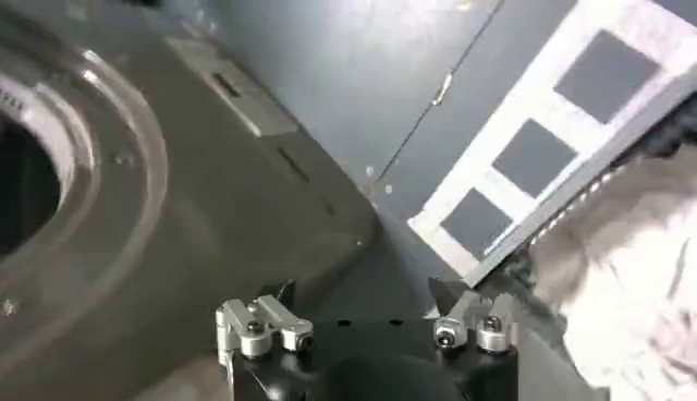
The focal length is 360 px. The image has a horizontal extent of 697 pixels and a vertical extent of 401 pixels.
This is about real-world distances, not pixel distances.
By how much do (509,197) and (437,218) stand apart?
11.2 centimetres

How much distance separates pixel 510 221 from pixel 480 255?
0.070 meters

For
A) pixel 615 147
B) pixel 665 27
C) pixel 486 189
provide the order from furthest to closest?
pixel 486 189
pixel 665 27
pixel 615 147

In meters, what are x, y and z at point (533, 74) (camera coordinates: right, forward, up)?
(0.228, 0.444, 0.162)

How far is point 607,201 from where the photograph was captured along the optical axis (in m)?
0.393

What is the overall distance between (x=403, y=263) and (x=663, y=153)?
37.4 centimetres

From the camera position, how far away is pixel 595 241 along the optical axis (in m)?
0.402

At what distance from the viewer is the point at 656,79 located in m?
0.381

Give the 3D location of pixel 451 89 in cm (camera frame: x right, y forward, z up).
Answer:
(14.3, 50.3, 16.2)

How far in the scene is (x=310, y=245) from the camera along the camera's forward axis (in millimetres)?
494

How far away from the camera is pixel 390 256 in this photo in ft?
2.073

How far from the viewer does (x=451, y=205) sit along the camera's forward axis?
0.546 meters

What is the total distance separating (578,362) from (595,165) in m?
0.321

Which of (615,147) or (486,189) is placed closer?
(615,147)

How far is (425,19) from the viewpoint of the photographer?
1.638 feet

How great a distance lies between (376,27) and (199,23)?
16.50 inches

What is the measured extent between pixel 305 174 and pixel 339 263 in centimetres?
15.0

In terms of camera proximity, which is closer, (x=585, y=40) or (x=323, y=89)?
(x=585, y=40)

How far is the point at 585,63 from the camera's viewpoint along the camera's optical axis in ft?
1.354

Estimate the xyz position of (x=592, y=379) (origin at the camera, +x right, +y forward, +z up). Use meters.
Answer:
(0.292, 0.428, -0.210)

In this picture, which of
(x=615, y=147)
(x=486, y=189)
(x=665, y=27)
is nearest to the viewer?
(x=615, y=147)

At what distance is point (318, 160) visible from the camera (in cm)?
62.2

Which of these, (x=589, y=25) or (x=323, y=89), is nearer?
(x=589, y=25)
